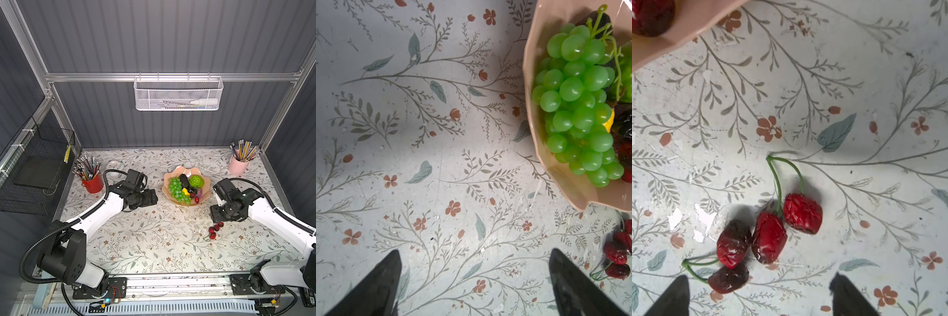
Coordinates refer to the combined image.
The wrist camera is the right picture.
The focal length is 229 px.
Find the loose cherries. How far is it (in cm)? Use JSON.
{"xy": [768, 236], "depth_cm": 16.2}
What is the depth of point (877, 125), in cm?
16.7
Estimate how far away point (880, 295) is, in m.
0.191
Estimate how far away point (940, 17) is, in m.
0.153
